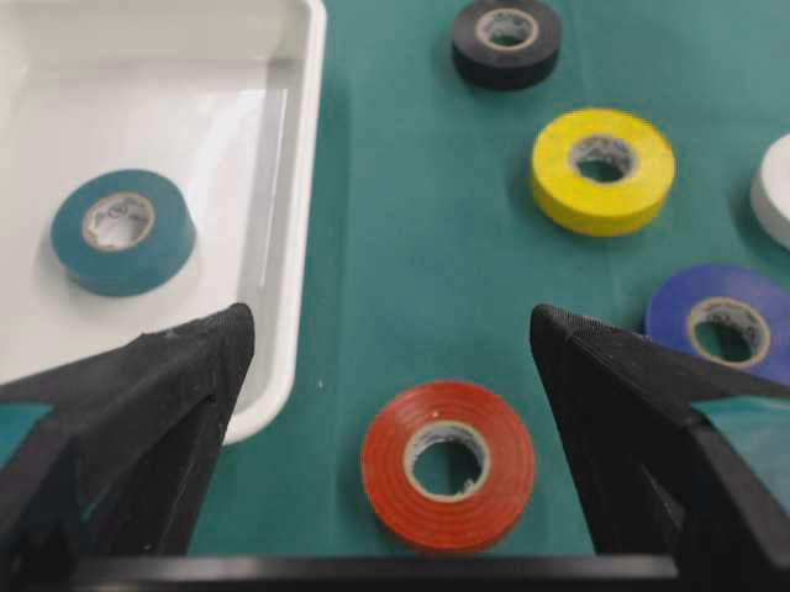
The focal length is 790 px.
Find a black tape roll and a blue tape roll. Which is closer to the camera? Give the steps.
Black tape roll: at (506, 40), depth ≈ 49.5 cm
Blue tape roll: at (121, 234), depth ≈ 42.8 cm
Depths: 42.8 < 49.5
Closer to the camera: blue tape roll
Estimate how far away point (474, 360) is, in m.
0.381
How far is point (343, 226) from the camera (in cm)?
42.8
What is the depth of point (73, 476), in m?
0.090
